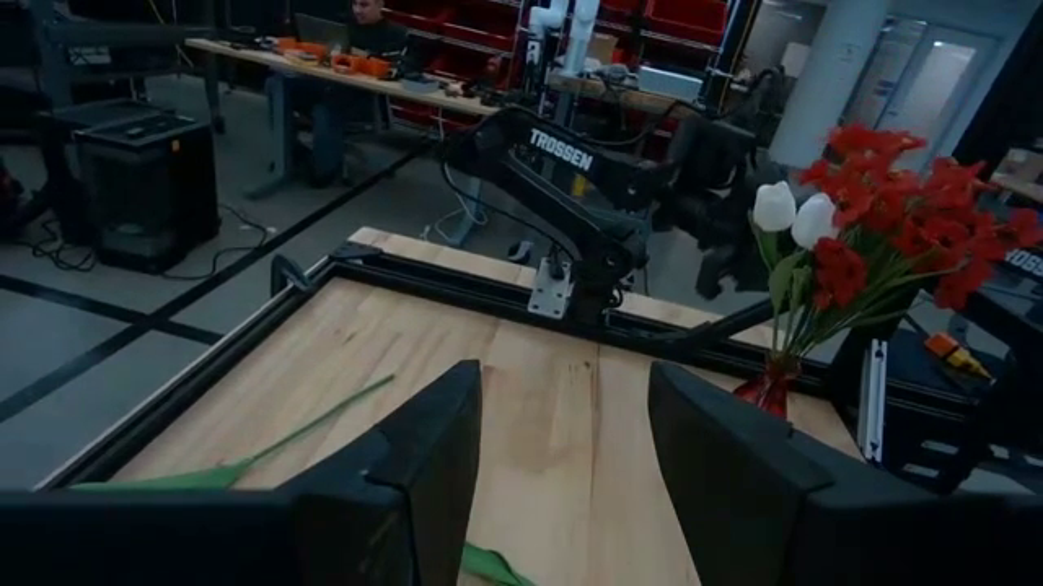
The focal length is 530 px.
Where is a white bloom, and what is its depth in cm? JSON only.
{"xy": [776, 204], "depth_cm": 44.0}
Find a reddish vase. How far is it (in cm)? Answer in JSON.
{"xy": [761, 391], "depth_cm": 61.0}
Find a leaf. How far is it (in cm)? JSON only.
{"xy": [483, 562], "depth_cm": 41.4}
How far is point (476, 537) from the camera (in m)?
0.437
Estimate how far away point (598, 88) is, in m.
2.590
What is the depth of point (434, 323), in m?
0.703
